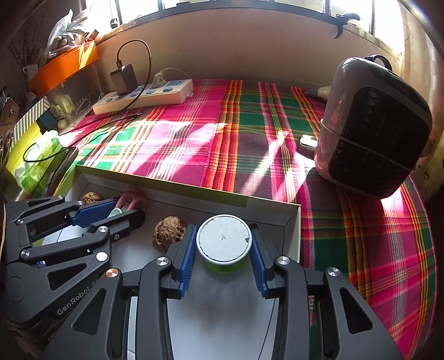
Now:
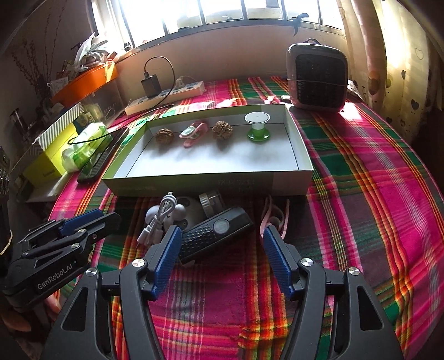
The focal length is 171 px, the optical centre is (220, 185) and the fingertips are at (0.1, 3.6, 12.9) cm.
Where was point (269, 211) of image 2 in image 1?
out of view
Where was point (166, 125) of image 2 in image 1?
[100, 179]
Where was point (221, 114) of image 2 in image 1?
[174, 191]
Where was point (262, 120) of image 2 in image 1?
[231, 255]
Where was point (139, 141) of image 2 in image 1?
[65, 198]
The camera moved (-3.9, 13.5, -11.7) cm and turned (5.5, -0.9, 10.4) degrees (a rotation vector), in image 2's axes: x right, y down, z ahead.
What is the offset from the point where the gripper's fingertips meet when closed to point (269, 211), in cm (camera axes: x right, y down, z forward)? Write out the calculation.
Match in image 1: out of view, so can't triangulate
Estimated depth ~ 13.8 cm
Right of the camera = (x - centre x) * depth / focal length = (269 - 220) * 13.8 / 171 = 4.0 cm
Down from the camera = (y - centre y) * depth / focal length = (211 - 185) * 13.8 / 171 = 2.1 cm
Offset = (right, down, depth) - fingertips = (4.0, 2.1, 13.8) - (0.1, 3.6, 12.9) = (3.9, -1.5, 0.9) cm
Is that point where the fingertips would close? maybe
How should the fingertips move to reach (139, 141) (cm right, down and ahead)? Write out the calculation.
Match in image 1: (65, 198)
Lens distortion: too large to triangulate
Estimated depth ~ 25.7 cm
Right of the camera ~ -13.6 cm
Down from the camera ~ -7.4 cm
Offset = (right, down, depth) - fingertips = (-13.6, -7.4, 25.7) - (0.1, 3.6, 12.9) = (-13.7, -11.0, 12.8) cm
Is that point where the fingertips would close? no
